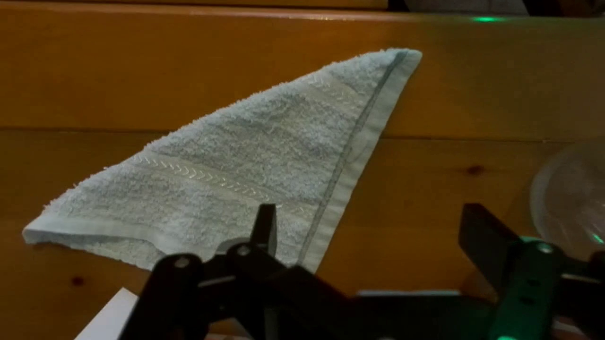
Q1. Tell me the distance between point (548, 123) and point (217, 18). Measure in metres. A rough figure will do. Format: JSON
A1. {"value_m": 0.26}

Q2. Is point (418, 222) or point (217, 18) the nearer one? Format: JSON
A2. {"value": "point (217, 18)"}

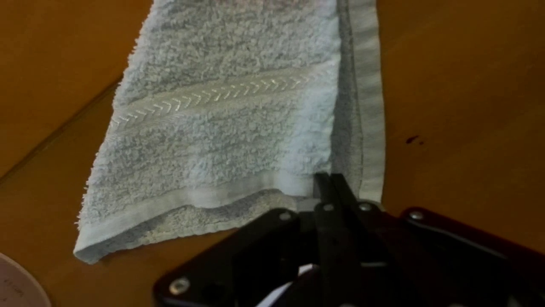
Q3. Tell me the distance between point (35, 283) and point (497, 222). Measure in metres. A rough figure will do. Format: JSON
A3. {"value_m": 0.35}

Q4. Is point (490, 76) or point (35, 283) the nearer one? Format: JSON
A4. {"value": "point (490, 76)"}

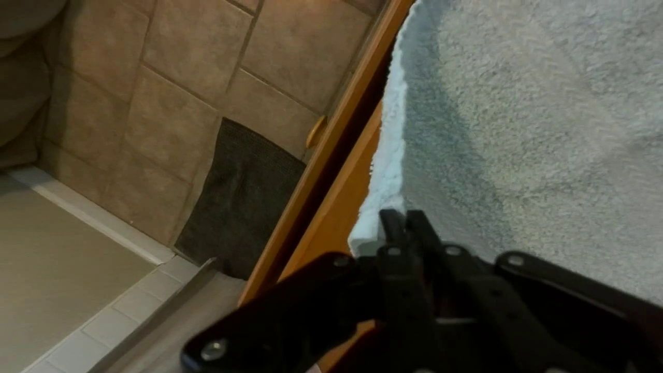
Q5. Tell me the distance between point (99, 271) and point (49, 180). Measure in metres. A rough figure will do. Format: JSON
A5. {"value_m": 0.54}

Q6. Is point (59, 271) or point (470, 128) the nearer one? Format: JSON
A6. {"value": "point (470, 128)"}

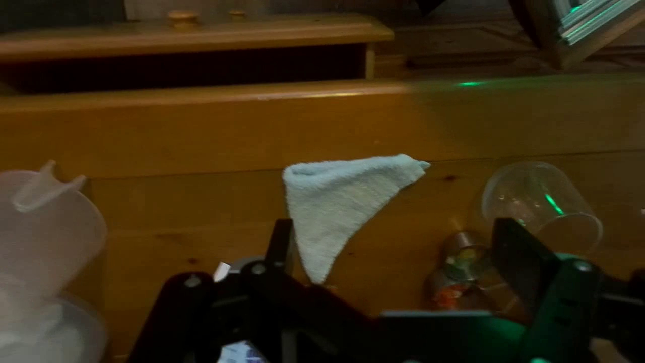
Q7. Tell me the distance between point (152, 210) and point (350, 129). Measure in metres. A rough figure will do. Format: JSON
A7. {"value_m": 0.25}

